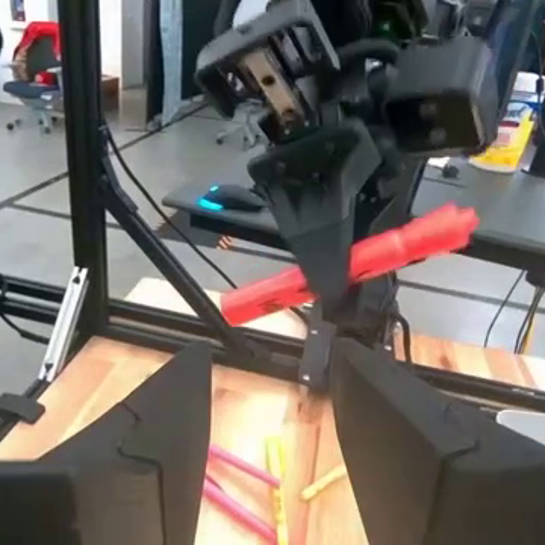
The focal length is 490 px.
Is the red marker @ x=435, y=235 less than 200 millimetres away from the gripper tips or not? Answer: yep
